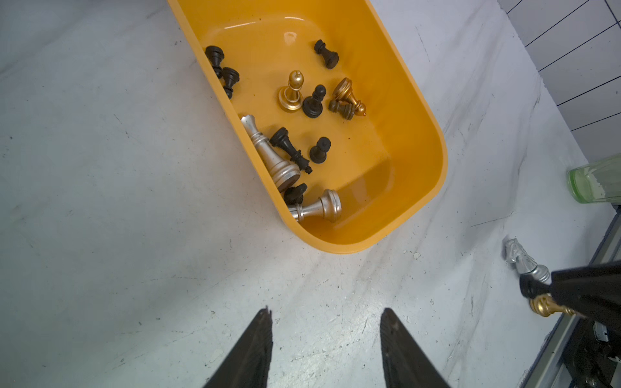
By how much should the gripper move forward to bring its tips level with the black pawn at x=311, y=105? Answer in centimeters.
16.5cm.
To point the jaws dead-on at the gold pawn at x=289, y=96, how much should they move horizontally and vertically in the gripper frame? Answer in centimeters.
2.7cm left, 7.2cm up.
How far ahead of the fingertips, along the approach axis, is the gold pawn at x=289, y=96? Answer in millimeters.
158mm.
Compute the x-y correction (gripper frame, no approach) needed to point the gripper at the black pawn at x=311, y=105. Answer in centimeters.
0.7cm left, 6.4cm up.
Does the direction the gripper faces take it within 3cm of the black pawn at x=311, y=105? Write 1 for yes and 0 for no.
0
